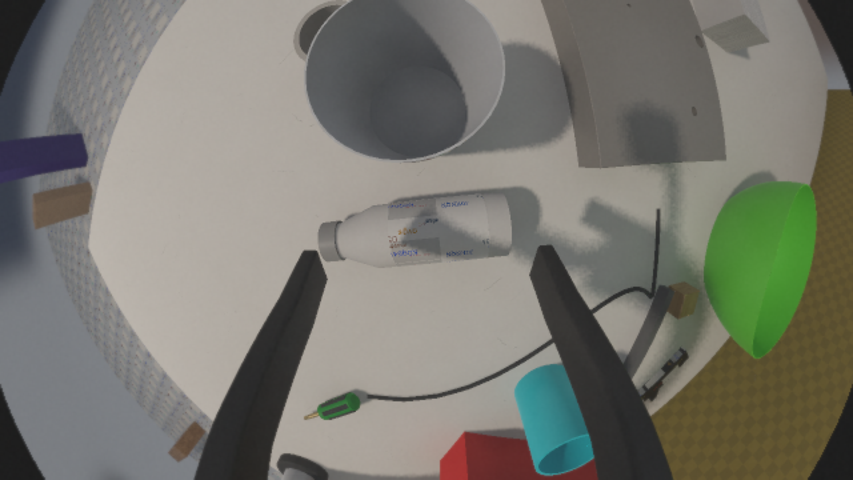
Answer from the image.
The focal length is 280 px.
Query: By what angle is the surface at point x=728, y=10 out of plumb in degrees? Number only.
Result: 0
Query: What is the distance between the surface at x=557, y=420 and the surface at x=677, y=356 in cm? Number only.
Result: 23.3
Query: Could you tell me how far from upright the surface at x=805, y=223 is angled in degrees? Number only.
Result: 3
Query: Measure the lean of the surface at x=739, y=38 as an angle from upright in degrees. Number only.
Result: 0
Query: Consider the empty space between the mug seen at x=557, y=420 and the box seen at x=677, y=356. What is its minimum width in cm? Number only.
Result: 10.1
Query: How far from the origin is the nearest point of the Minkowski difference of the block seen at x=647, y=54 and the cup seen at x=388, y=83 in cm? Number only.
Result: 8.4
